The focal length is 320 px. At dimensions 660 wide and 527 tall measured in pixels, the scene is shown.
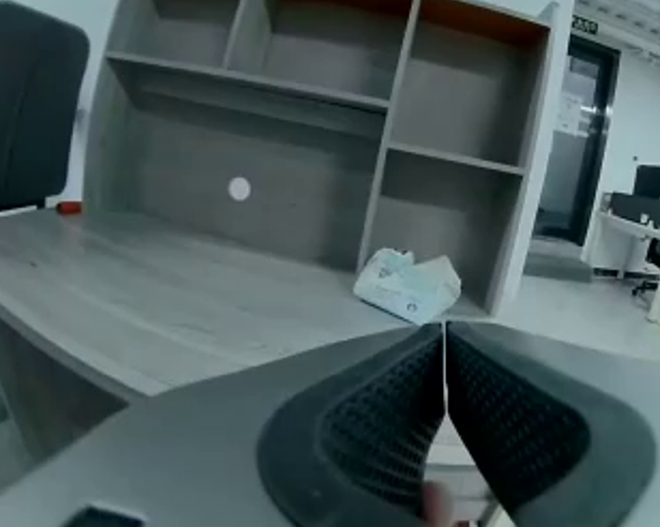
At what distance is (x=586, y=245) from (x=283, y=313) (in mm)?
3594

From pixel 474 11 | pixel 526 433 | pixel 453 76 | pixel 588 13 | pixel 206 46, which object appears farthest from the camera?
pixel 588 13

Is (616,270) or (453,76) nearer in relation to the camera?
(453,76)

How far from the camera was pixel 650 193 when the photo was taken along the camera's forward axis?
191.9 centimetres

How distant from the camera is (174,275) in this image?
55.5 cm

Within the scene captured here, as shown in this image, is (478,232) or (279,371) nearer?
(279,371)

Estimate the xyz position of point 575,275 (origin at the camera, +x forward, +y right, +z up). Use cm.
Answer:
(264.5, 235.1, -25.9)

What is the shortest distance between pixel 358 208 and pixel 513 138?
349 millimetres

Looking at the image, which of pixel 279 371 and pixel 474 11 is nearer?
pixel 279 371

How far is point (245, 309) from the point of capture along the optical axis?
0.504 metres

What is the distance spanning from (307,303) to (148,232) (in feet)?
1.282

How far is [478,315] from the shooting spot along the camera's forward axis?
0.551 m

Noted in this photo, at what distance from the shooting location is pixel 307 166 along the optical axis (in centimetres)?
66.1

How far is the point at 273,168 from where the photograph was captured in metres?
0.679

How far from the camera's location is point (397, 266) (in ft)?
1.841

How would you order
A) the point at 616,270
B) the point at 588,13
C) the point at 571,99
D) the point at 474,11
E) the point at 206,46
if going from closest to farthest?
the point at 474,11, the point at 206,46, the point at 588,13, the point at 571,99, the point at 616,270

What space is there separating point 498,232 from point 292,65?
0.542 m

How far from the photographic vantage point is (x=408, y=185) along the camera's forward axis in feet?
2.054

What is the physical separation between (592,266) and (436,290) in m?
3.439

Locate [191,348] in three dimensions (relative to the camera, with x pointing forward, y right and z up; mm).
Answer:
(401, -162, -102)

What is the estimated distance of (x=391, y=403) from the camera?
9.2 cm

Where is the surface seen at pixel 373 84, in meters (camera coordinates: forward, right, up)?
(0.572, 0.072, 0.350)

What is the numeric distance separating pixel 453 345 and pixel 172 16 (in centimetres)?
87.7
